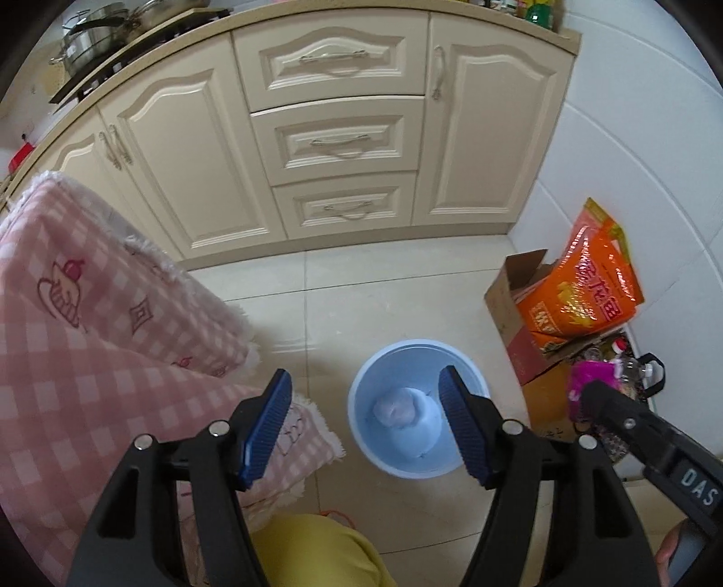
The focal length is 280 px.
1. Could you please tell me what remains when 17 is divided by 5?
A remainder of 2
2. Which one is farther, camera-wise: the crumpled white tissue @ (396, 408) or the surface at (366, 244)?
surface at (366, 244)
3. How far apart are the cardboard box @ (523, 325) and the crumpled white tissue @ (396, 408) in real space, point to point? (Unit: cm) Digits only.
37.1
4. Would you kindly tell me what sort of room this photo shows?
It shows a kitchen.
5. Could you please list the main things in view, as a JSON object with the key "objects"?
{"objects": ["cabinets", "drawers", "pots", "checked tablecloth", "light blue basin", "orange bag", "cardboard boxes", "gripper"]}
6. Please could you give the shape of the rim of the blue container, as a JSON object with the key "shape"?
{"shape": "round"}
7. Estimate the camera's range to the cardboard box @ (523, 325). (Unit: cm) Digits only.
58.8
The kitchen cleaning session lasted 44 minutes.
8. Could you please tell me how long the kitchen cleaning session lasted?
The kitchen cleaning session lasted 44 minutes.
